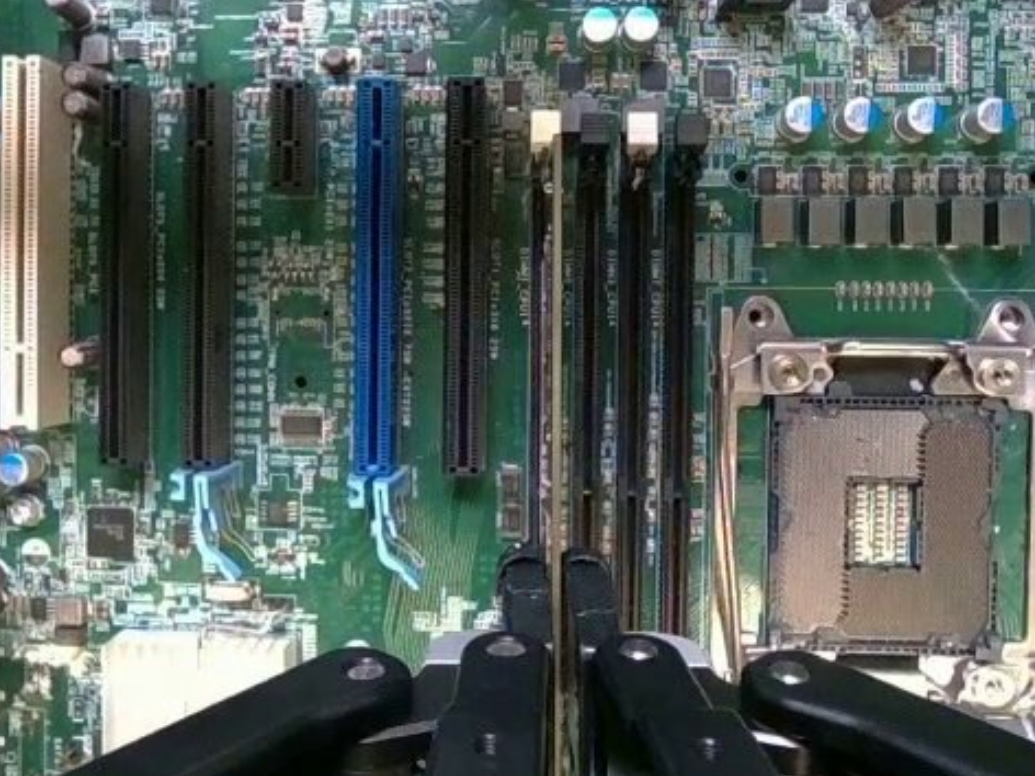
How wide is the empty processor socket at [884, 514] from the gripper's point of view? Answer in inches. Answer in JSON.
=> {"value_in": 1.9}
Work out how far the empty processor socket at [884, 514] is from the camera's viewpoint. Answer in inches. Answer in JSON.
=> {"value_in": 7.7}
